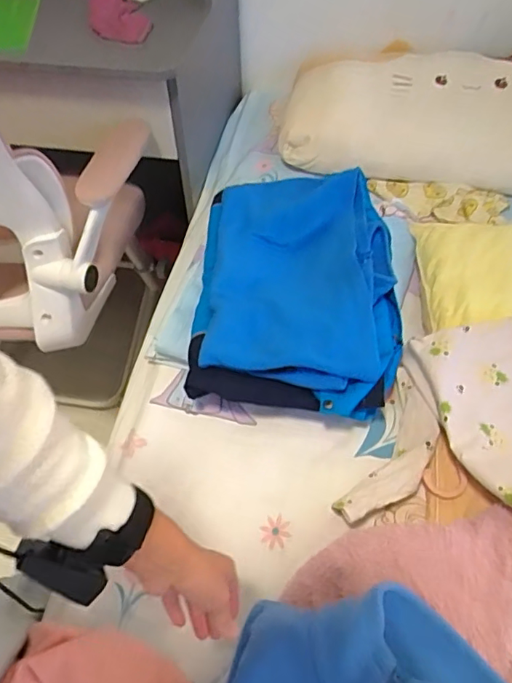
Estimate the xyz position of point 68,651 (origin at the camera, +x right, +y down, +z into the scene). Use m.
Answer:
(-0.199, 0.328, 0.552)

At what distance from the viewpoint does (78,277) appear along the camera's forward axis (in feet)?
2.734

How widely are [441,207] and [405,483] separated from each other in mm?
619

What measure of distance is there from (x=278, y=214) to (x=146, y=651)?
0.656 meters

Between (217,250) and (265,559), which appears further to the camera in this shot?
(217,250)

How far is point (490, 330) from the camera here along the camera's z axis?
76.6cm

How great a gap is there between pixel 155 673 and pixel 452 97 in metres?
1.132

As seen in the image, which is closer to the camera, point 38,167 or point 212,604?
point 212,604

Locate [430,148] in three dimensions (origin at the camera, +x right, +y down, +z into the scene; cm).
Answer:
(35.0, -38.6, 104.2)

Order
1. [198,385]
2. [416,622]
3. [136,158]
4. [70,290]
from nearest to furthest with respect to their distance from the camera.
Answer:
[416,622]
[198,385]
[70,290]
[136,158]

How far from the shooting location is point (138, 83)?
88.8 cm

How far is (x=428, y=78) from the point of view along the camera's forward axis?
1.113 meters

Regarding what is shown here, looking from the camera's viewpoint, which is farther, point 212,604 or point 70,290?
point 70,290

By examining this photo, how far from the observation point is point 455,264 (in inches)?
34.17

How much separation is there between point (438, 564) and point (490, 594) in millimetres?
54

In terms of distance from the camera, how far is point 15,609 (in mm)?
624

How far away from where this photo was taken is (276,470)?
0.723 m

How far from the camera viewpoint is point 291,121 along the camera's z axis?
1.074 meters

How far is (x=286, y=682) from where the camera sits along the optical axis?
489mm

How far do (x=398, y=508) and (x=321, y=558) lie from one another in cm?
14.8

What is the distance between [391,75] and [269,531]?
96.9 centimetres

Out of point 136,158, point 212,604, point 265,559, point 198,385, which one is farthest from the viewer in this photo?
point 136,158

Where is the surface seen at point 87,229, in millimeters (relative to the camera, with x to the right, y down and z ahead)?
(-276, -183, 853)
